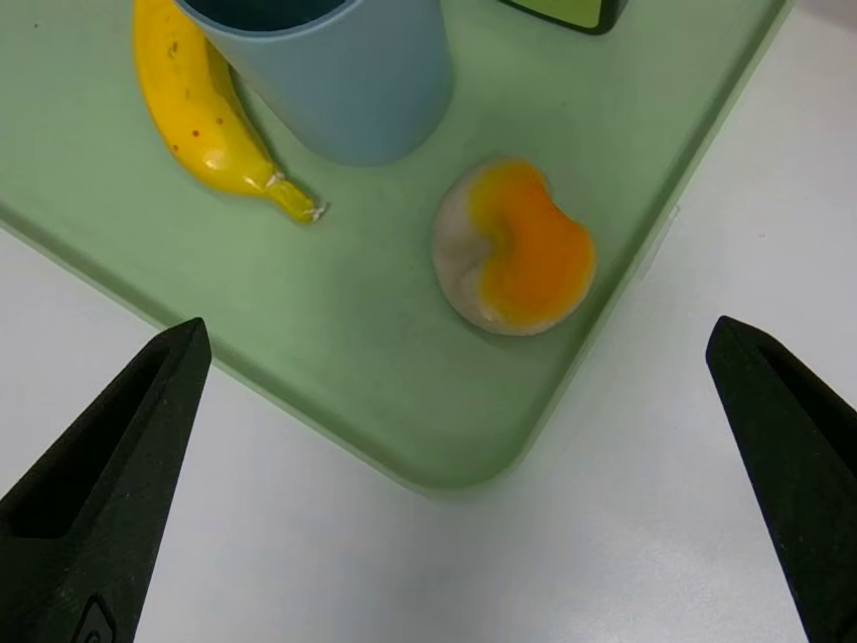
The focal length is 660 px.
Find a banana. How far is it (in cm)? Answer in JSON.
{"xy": [181, 69], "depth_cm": 24.5}
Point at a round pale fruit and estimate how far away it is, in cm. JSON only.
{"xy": [513, 255], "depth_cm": 20.9}
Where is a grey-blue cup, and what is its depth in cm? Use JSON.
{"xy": [347, 74], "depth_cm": 18.6}
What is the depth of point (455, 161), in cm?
25.8
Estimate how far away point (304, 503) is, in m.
0.260
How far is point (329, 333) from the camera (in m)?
0.262
